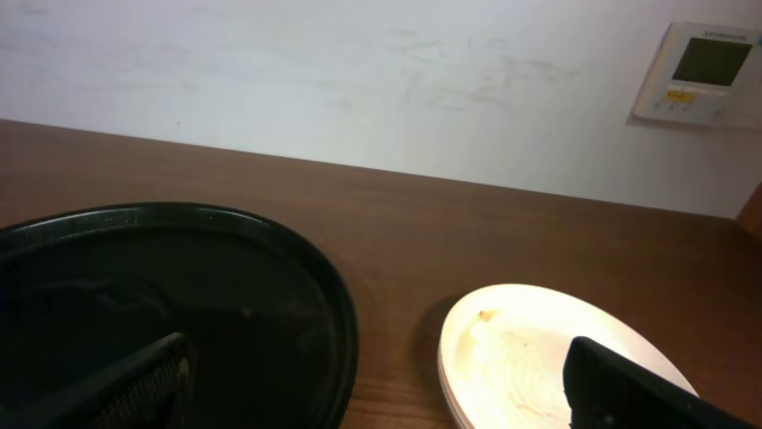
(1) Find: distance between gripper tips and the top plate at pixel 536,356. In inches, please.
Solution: 10.8
